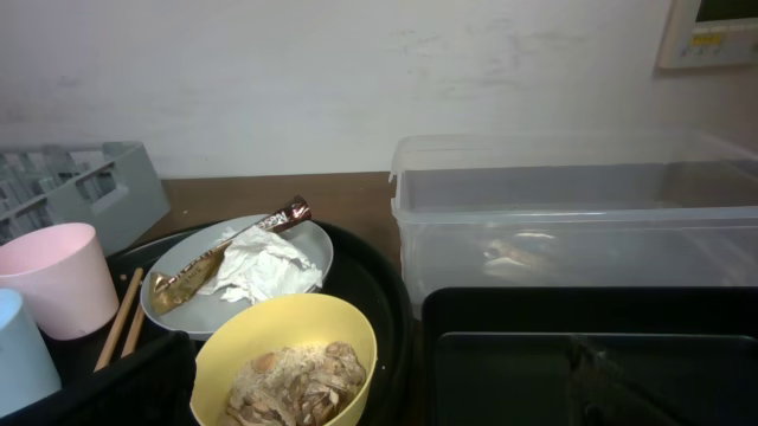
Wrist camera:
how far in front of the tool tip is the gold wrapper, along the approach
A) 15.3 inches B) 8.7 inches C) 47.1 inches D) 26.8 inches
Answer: B
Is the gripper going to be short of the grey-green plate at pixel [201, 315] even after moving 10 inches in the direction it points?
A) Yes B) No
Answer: B
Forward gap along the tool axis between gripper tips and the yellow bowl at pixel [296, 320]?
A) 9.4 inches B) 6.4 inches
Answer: B
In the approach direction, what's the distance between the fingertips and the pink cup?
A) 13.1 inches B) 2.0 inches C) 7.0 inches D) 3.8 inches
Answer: C
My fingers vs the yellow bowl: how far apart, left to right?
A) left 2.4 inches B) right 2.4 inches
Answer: A
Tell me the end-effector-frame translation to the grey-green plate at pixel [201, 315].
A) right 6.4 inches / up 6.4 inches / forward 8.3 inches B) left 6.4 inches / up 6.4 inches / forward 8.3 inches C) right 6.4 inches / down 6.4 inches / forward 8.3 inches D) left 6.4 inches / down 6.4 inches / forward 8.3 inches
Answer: D
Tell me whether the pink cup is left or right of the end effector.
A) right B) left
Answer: B
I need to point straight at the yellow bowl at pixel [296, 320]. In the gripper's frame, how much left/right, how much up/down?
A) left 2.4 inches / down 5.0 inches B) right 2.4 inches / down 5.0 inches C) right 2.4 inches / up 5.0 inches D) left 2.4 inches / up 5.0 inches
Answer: A
